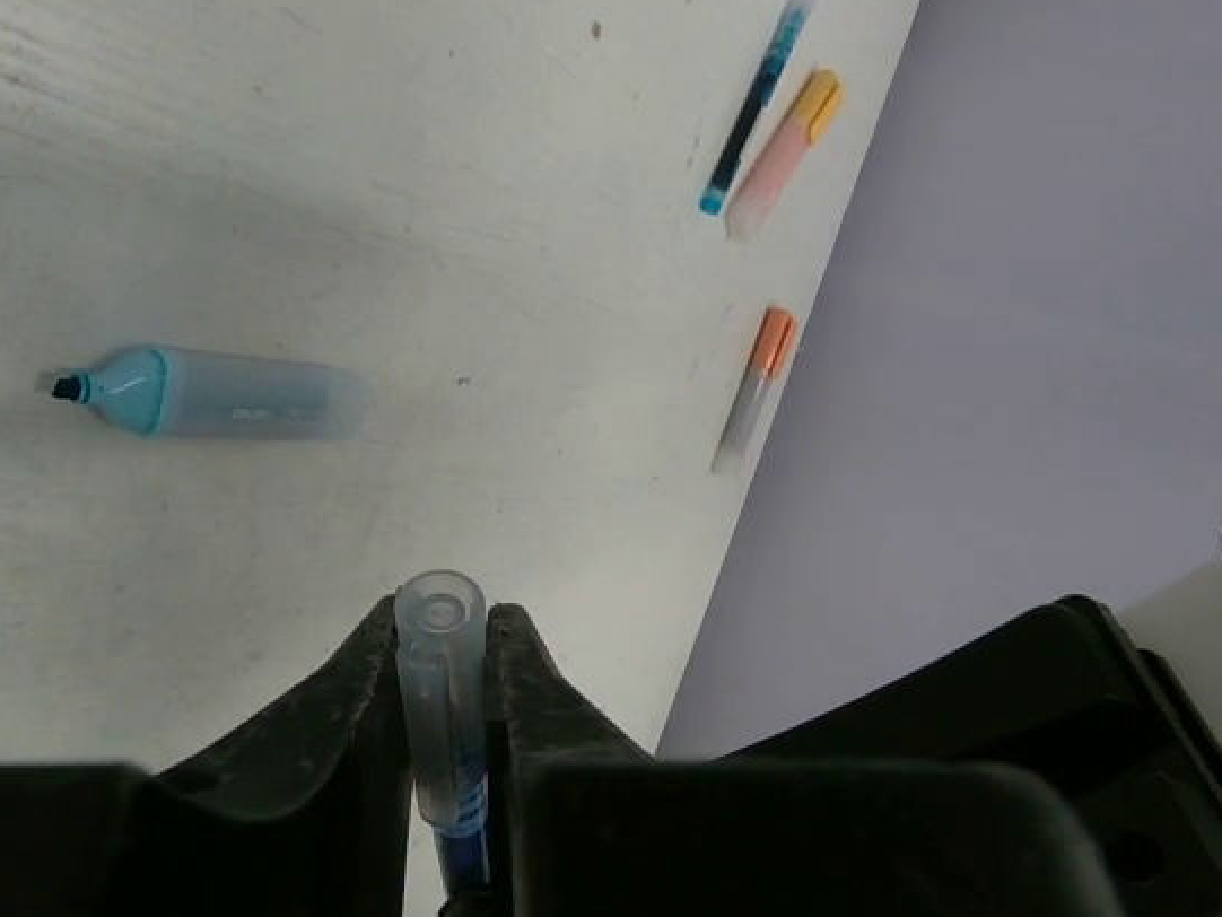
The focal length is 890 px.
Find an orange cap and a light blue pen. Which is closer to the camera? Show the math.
Orange cap: at (778, 333), depth ≈ 58.9 cm
Light blue pen: at (441, 613), depth ≈ 13.1 cm
Comparison: 13.1 < 58.9
Closer to the camera: light blue pen
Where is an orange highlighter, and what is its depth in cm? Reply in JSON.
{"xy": [816, 105], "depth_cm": 49.9}
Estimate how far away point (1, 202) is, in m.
0.190
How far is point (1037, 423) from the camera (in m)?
0.632
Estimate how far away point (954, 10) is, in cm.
64.3
